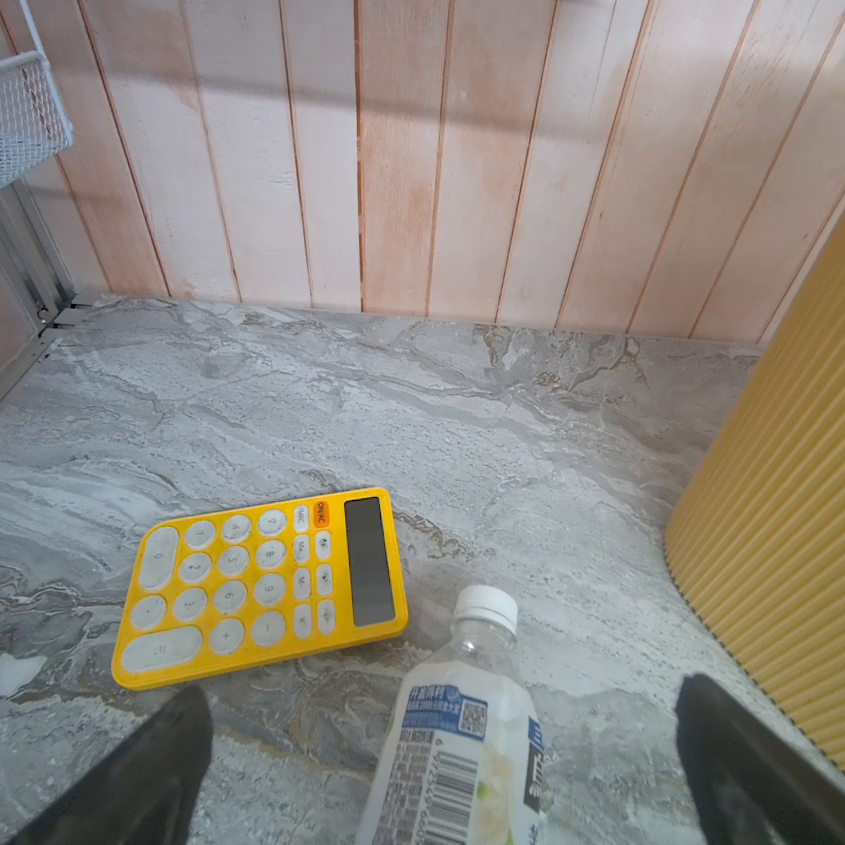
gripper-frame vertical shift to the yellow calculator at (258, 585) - Down by 9 centimetres
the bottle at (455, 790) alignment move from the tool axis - Right by 0 centimetres, down by 8 centimetres
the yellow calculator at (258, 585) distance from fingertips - 18 centimetres
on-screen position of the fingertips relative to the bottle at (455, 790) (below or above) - Above
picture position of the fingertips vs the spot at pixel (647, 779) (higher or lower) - Higher
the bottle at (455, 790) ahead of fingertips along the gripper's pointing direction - 3 centimetres
